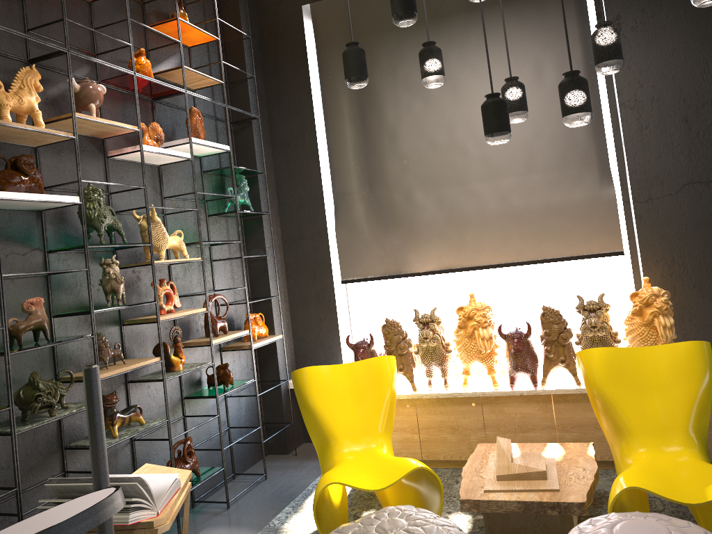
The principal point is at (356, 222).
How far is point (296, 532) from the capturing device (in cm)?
346

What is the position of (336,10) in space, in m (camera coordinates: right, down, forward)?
(-0.17, -1.78, 5.16)

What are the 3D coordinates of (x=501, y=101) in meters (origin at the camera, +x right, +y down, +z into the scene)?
(0.67, -0.56, 2.82)

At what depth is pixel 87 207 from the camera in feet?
10.7

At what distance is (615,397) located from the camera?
3126 mm

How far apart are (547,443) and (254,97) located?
3.45 m

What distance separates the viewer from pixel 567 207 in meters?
4.50

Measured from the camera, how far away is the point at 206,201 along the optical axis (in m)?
4.62

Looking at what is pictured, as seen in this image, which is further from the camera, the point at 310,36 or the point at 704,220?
the point at 310,36

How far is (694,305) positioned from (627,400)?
4.19 feet

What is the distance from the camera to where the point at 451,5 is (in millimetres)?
4823

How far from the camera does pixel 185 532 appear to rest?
9.24ft

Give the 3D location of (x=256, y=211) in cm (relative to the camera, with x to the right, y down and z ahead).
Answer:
(-82, -9, 506)

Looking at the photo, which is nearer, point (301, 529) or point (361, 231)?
point (301, 529)

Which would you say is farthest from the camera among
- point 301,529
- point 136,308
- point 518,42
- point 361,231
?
point 361,231

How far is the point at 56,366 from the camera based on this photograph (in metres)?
3.16

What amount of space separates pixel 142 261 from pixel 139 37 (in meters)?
1.52

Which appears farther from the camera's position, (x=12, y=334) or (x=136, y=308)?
(x=136, y=308)

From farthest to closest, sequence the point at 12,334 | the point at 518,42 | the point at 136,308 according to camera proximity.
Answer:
the point at 518,42, the point at 136,308, the point at 12,334

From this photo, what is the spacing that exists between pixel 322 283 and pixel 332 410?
166 centimetres

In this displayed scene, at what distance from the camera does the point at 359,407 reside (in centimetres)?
367

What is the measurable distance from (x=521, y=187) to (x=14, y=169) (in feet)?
10.9

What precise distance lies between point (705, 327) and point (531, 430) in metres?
1.31
